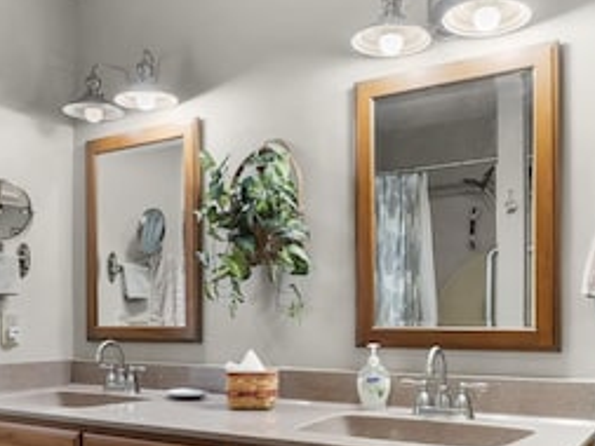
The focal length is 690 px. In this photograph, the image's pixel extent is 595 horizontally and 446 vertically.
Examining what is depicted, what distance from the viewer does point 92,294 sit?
8.92ft

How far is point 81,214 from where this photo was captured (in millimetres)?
2808

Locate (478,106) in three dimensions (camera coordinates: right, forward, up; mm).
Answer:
(500, 1957, 313)

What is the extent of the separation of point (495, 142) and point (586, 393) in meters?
0.71

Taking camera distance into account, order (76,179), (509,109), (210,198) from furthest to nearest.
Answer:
(76,179) > (210,198) > (509,109)

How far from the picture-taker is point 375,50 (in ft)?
6.60

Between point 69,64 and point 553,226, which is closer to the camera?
point 553,226

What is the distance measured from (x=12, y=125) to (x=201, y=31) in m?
0.80

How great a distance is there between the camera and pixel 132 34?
2750 millimetres

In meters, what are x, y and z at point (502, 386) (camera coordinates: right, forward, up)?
(0.55, 1.80, -0.44)

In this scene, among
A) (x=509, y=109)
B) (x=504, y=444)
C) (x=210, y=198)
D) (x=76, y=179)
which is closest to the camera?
(x=504, y=444)

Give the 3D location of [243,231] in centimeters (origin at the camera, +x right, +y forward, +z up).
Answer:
(-18, 223, -3)

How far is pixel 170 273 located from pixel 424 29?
47.8 inches

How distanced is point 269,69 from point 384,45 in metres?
0.50

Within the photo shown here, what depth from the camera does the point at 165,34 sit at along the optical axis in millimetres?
2653

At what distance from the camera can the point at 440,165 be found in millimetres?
1995

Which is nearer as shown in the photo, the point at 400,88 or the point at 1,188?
the point at 400,88

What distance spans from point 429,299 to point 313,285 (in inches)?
15.5

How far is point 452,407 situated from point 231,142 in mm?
1178

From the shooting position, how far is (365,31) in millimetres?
1972

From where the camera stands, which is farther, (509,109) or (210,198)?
(210,198)

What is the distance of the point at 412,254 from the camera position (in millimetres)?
2018

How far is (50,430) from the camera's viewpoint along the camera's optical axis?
1.90m
